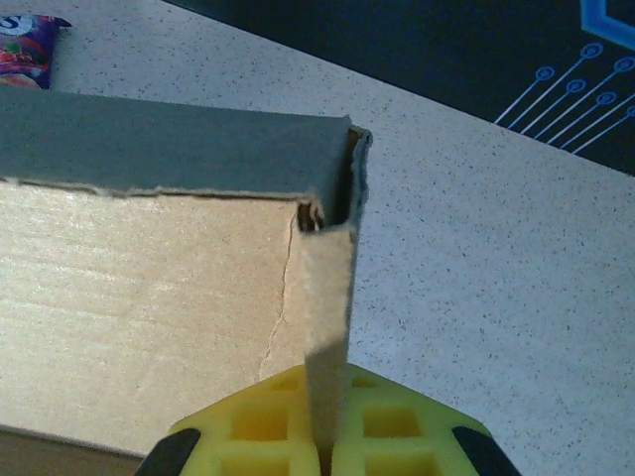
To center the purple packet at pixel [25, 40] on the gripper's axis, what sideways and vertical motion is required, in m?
left 0.275, up 0.082

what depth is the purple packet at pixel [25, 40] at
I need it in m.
0.356

